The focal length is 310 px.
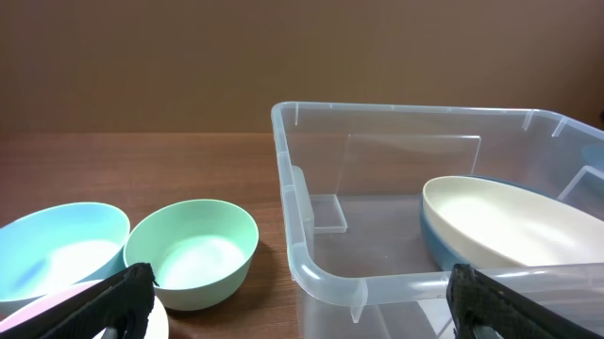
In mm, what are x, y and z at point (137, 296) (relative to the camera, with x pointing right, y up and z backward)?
(-47, -36, -86)

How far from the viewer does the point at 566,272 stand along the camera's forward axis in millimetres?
155

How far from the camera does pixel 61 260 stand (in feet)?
1.003

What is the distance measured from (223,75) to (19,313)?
1.423 feet

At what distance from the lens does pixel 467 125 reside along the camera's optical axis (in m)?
0.401

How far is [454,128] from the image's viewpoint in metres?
0.401

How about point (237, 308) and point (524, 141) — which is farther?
point (524, 141)

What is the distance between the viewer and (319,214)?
1.299 ft

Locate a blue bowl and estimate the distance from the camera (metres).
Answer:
(436, 244), 0.296 metres

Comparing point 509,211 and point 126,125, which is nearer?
point 509,211

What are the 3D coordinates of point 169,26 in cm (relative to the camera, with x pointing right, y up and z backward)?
(-21.7, 23.4, -49.4)

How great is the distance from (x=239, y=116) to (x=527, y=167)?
18.85 inches

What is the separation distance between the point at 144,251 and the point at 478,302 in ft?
0.952

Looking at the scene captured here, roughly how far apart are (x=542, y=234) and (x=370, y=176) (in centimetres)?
20.4

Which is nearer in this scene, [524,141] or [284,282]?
[284,282]

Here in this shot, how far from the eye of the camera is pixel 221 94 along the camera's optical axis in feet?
1.851

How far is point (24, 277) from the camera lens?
286mm

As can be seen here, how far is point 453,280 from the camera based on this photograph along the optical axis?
93 mm
